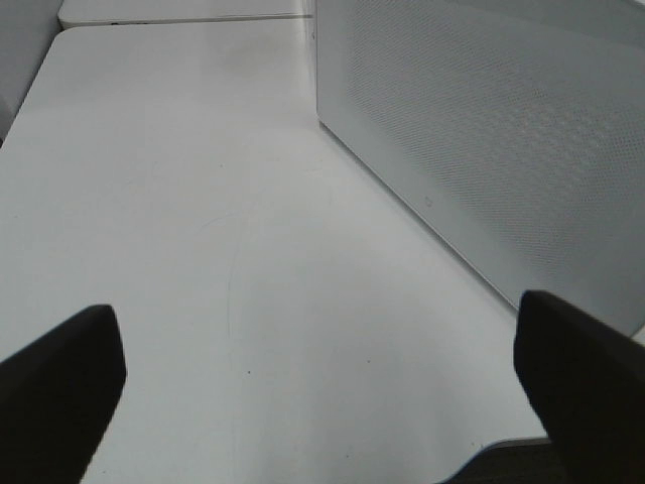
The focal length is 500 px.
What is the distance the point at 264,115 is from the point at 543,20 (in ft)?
1.150

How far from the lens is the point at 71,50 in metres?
0.650

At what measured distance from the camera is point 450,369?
376mm

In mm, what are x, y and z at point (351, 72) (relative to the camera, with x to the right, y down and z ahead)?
(27, -132, 446)

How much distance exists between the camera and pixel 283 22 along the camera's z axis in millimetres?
691

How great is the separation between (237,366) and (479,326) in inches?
7.57

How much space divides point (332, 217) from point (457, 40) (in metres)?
0.200

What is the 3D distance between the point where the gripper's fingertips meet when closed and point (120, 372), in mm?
48

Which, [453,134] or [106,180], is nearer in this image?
[453,134]

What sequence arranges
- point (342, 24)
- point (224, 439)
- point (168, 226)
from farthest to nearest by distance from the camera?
point (168, 226) > point (342, 24) > point (224, 439)

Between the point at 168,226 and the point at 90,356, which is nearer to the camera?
the point at 90,356

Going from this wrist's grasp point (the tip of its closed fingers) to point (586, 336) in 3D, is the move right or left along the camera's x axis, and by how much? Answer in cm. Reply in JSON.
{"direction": "right", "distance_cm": 5.0}

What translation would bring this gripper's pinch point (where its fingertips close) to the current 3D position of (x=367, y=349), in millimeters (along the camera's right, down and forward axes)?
(36, 69, 265)

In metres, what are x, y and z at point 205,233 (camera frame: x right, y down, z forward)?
(-0.106, 0.012, 0.459)

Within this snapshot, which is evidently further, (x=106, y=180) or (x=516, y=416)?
(x=106, y=180)

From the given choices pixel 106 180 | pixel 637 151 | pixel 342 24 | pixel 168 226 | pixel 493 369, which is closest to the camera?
pixel 637 151

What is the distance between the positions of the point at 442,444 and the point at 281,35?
1.755ft

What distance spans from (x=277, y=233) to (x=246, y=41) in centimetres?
32.5

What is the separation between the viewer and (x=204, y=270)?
1.420ft

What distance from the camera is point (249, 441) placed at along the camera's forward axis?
1.131ft

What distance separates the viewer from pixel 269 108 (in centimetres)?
57.4

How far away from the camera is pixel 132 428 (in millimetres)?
351

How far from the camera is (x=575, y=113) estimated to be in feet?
0.901

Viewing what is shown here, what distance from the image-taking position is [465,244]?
1.366ft

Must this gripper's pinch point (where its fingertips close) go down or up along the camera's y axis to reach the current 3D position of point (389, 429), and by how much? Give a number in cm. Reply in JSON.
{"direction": "down", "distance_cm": 11.4}

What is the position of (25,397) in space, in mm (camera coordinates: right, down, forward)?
(-49, 30, 84)

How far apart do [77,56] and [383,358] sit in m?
0.542
